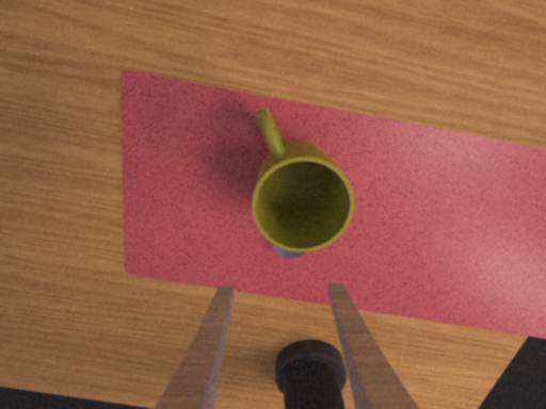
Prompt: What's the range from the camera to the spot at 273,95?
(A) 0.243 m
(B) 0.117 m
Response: A

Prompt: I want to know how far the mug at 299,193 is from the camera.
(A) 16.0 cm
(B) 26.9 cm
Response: B

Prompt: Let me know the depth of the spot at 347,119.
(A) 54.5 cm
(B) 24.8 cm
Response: B

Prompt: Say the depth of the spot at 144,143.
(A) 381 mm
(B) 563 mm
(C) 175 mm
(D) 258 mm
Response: D

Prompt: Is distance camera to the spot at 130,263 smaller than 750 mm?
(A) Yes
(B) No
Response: A

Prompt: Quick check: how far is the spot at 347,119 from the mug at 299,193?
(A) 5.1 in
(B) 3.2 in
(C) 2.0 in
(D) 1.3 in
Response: B

